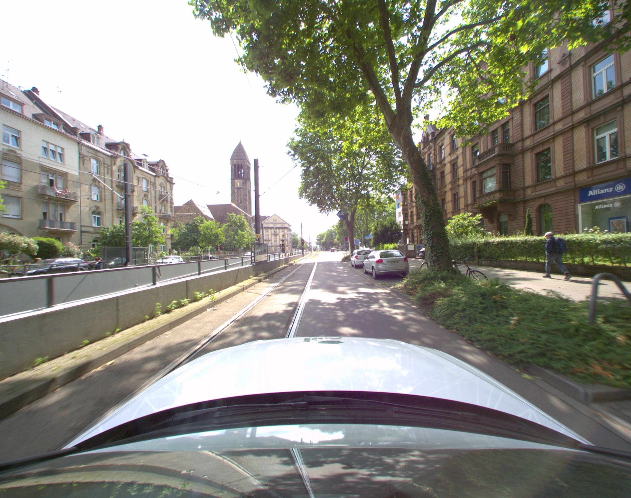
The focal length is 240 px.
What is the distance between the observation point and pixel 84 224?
30573mm

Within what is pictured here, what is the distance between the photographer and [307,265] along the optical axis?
75.7 feet

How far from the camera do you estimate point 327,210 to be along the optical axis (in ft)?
110

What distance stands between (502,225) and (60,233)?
1861 inches

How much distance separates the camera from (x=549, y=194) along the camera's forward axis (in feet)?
53.9

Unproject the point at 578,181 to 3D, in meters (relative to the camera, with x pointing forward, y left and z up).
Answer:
(14.53, -15.93, 4.03)

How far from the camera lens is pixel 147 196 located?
42.2m

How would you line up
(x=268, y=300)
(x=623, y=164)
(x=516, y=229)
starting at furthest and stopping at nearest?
1. (x=516, y=229)
2. (x=623, y=164)
3. (x=268, y=300)

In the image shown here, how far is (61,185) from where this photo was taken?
2835 cm

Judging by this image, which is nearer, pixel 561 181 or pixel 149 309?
pixel 149 309

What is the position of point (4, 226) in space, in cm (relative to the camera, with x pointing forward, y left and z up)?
(2289, 3055, 203)

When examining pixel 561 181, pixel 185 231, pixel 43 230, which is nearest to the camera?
pixel 561 181

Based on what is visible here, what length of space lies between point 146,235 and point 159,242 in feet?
7.61

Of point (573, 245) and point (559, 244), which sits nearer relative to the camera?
point (559, 244)

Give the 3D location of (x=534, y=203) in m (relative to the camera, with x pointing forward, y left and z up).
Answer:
(17.56, -15.98, 3.27)

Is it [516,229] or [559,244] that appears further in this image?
[516,229]

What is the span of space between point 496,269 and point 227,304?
12.9 metres

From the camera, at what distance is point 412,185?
8350 mm

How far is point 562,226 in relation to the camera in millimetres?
15583

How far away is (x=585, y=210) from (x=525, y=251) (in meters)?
7.47

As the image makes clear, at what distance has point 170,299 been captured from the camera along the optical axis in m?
5.61

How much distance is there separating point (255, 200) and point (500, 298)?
42.0ft

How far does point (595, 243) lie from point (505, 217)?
537 inches
